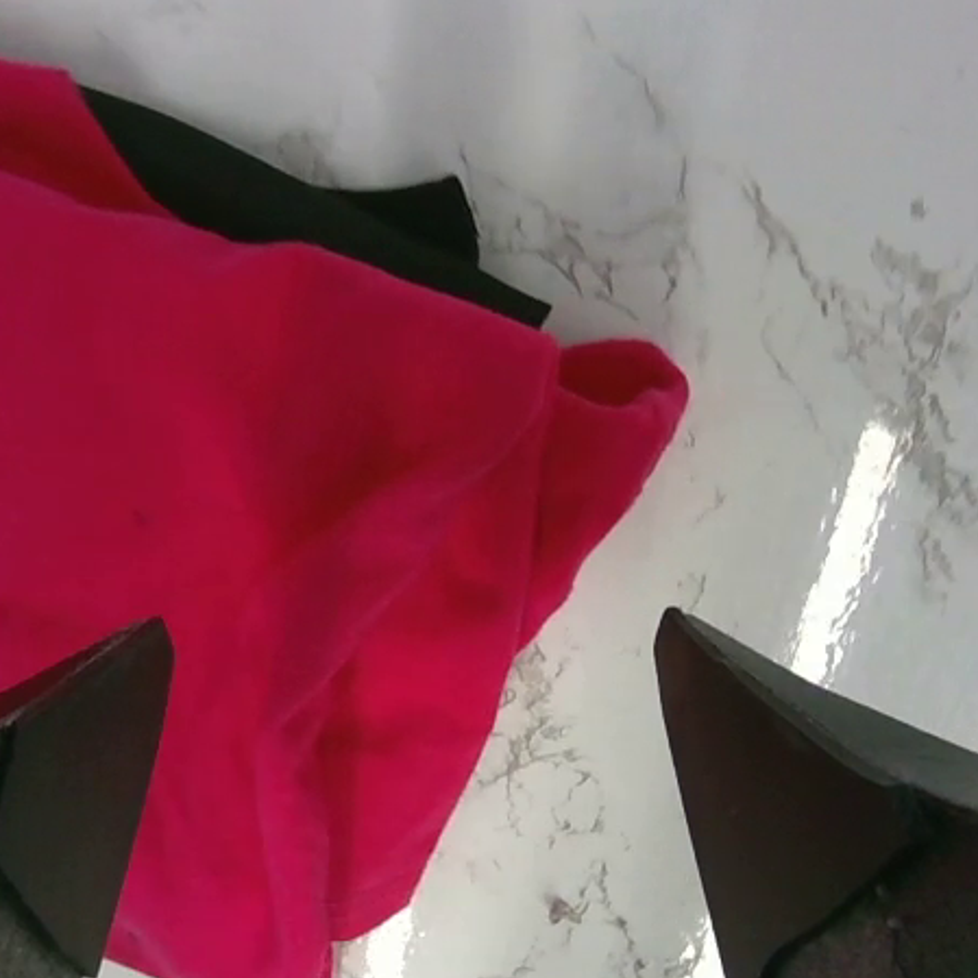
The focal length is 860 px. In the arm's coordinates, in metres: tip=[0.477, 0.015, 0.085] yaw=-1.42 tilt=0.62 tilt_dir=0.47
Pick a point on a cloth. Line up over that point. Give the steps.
Cloth: at (27, 414)
Going straight down, the gripper lands at: (444, 572)
Error right in the picture ≈ -0.088 m
Error up in the picture ≈ 0.032 m
Picture right, in the arm's axes = (cos(yaw), sin(yaw)) = (cos(-1.42), sin(-1.42)) = (0.150, -0.989)
Picture up, in the arm's axes = (-sin(yaw), cos(yaw)) = (0.989, 0.150)
Move = error right × picture right + error up × picture up = -0.088 × (0.150, -0.989) + 0.032 × (0.989, 0.150) = (0.018, 0.092) m
New position = tip + move = (0.477, 0.015) + (0.018, 0.092) = (0.495, 0.107) m
Length of the move = √(0.018² + 0.092²) = 0.094 m
Lined up to begin with (within 0.02 m)? 0.094 ≥ 0.02, so no
